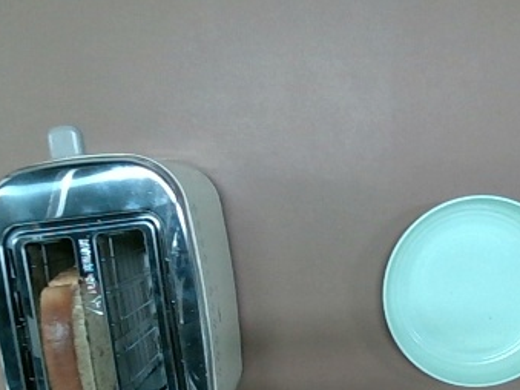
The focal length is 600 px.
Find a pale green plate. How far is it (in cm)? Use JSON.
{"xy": [477, 275], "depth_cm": 62.4}
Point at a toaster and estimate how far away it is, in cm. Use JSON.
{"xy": [134, 221], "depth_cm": 42.8}
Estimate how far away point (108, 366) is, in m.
0.449
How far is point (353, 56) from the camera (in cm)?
60.0
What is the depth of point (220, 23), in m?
0.592
